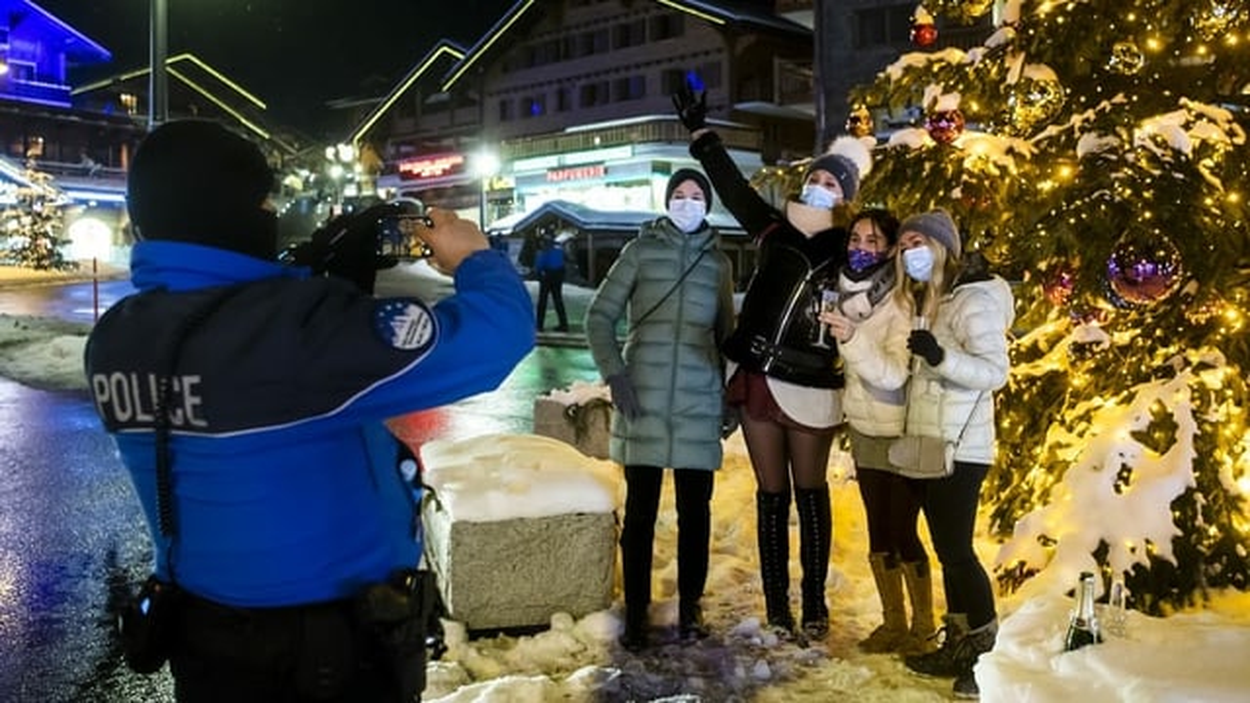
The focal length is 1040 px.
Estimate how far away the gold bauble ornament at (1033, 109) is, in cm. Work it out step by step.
Edge pixels: (1008, 102), (1063, 102)
True size ≈ 28.3 cm
Apparent size = 1063 - 1008 = 55 px
Depth = focal length * true size / apparent size = 1040 * 28.3 / 55 = 535.1 cm
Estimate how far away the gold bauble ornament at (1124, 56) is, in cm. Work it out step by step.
Edge pixels: (1108, 61), (1145, 61)
True size ≈ 19.0 cm
Apparent size = 1145 - 1108 = 37 px
Depth = focal length * true size / apparent size = 1040 * 19.0 / 37 = 534.1 cm
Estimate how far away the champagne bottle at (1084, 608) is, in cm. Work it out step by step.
Edge pixels: (1091, 572), (1075, 650)
True size ≈ 24.3 cm
Apparent size = sqrt((1091 - 1075)^2 + (650 - 572)^2) = 80 px
Depth = focal length * true size / apparent size = 1040 * 24.3 / 80 = 315.9 cm
